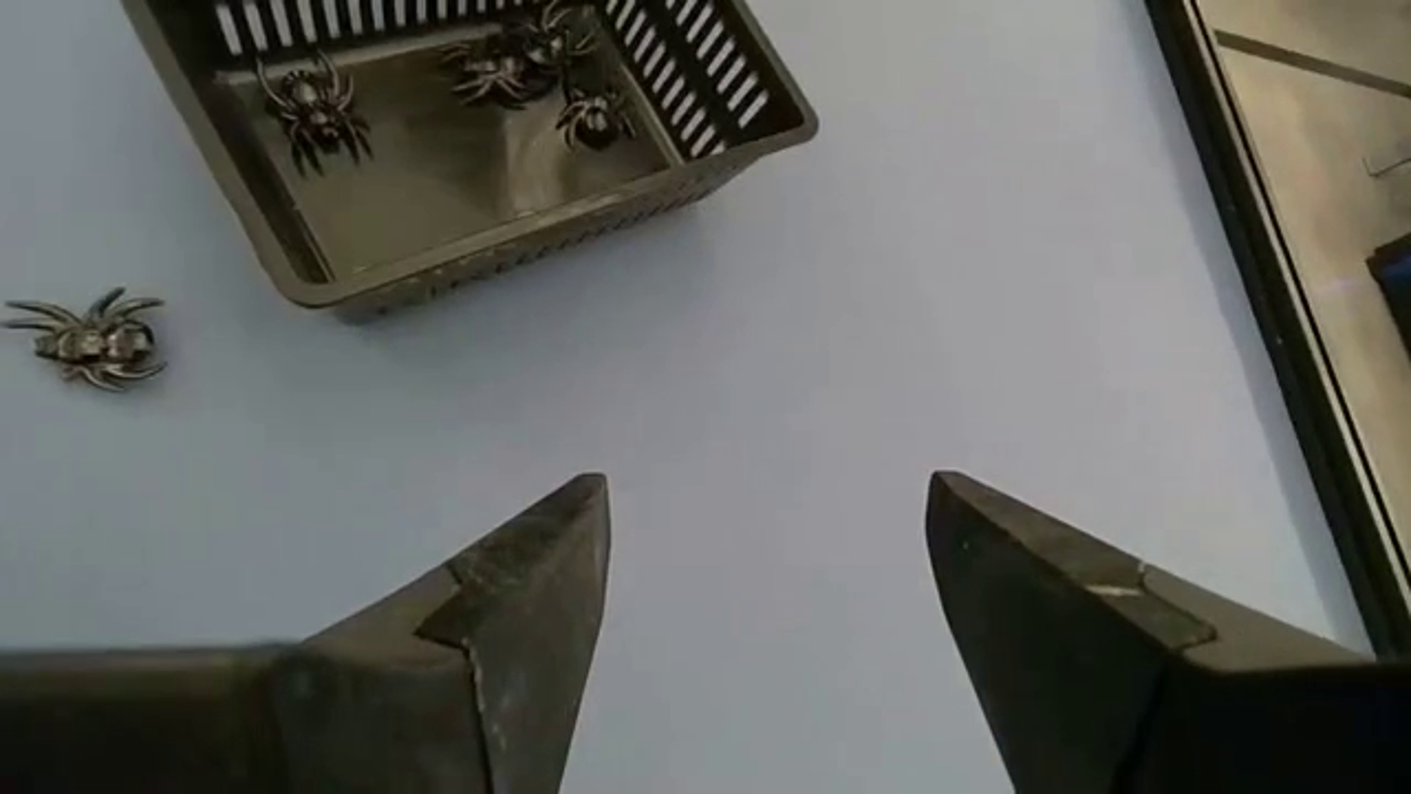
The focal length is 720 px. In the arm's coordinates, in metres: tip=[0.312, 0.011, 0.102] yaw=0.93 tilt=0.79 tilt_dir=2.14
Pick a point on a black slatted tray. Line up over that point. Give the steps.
Black slatted tray: at (477, 133)
Going straight down, the gripper lands at: (609, 592)
Offset right in the picture: about -0.053 m
Offset up in the picture: about 0.141 m
Picture right, in the arm's axes = (cos(yaw), sin(yaw)) = (cos(0.93), sin(0.93)) = (0.598, 0.802)
Picture up, in the arm's axes = (-sin(yaw), cos(yaw)) = (-0.802, 0.598)
Move = offset right * picture right + offset up * picture up = -0.053 * (0.598, 0.802) + 0.141 * (-0.802, 0.598) = (-0.145, 0.042) m
Target = tip + move = (0.312, 0.011) + (-0.145, 0.042) = (0.167, 0.053) m
Length of the move = sqrt((-0.145)^2 + 0.042^2) = 0.151 m
Lined up to begin with (within 0.02 m)? 0.151 >= 0.02, so no
